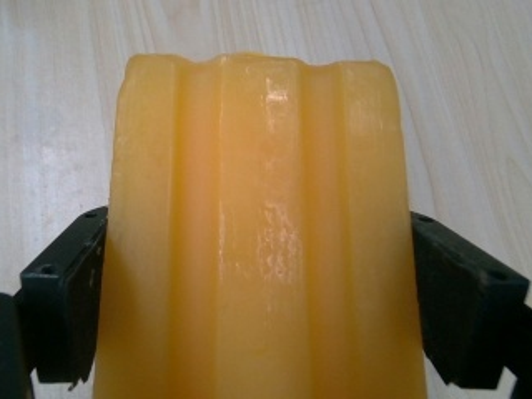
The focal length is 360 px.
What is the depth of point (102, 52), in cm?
22.7
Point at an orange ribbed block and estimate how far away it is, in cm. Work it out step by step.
Pixel: (258, 295)
Opposite edges: (108, 226), (409, 226)
Size in the image = 409 − 108 = 301 px
Actual size ≈ 6.6 cm
Depth = focal length × actual size / size in the image = 360 × 6.6 / 301 = 7.9 cm
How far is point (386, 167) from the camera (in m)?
0.08
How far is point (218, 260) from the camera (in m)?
0.07
